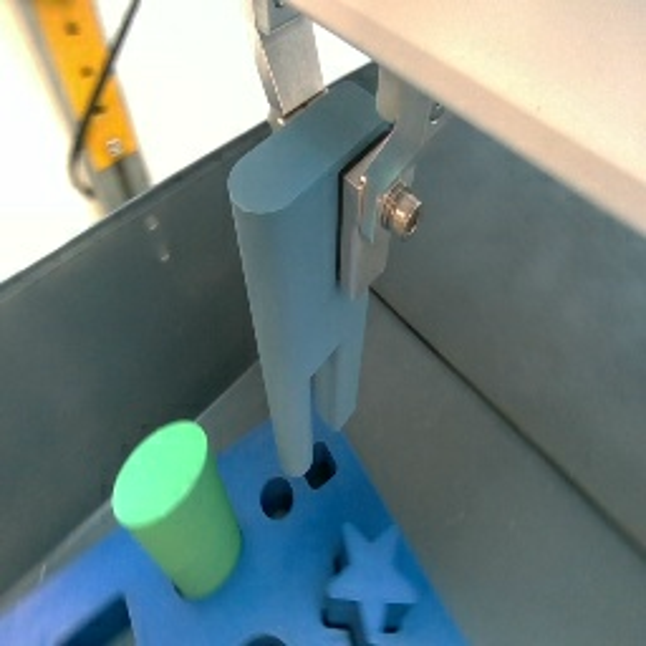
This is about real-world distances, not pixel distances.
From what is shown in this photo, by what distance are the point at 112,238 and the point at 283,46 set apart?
7.41 inches

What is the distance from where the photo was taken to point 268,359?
0.520 ft

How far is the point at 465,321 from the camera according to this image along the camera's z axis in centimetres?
36.4

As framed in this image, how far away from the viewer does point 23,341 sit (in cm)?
24.2

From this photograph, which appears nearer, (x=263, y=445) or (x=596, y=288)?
(x=263, y=445)

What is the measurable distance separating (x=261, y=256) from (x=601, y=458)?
12.50 inches

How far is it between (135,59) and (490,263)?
0.325 meters

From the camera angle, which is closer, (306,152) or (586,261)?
(306,152)

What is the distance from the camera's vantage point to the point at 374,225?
0.409ft

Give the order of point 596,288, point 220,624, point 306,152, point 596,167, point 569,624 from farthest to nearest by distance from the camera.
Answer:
point 596,288
point 569,624
point 220,624
point 306,152
point 596,167

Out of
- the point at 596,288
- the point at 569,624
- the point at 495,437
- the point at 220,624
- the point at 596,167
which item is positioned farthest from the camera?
the point at 495,437

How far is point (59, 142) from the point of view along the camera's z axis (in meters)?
0.281

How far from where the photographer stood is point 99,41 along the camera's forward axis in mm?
256

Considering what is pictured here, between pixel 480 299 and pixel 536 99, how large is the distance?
31.8 cm

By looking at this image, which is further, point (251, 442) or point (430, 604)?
point (251, 442)

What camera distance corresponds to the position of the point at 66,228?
30.6 centimetres

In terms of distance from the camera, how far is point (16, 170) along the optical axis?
273mm

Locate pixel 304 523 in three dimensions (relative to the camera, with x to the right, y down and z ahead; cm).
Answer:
(-0.7, 9.9, 25.8)

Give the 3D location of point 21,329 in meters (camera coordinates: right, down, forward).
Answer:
(-0.180, 0.003, 0.239)

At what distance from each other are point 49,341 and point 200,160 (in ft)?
0.450

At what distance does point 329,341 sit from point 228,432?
197 millimetres

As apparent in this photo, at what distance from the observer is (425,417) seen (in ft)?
1.151

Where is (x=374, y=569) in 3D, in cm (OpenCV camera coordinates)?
(3.0, 9.3, 19.8)
